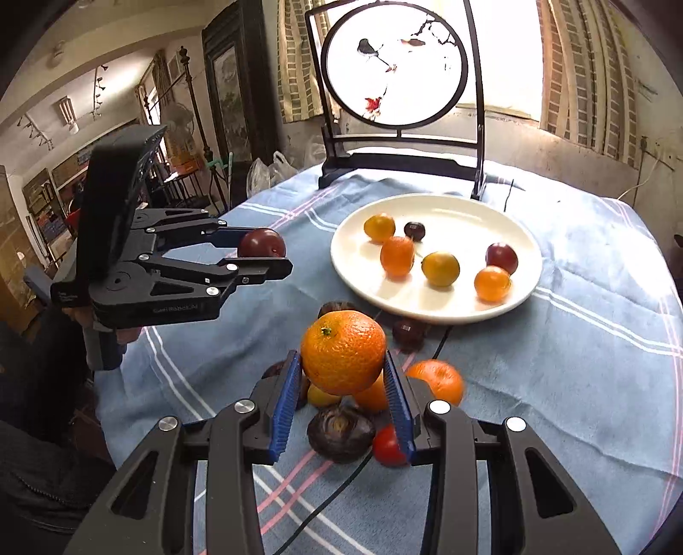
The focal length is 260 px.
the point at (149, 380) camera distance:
8.7in
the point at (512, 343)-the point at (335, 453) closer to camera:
the point at (335, 453)
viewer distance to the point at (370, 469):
5.9in
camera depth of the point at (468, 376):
7.5in
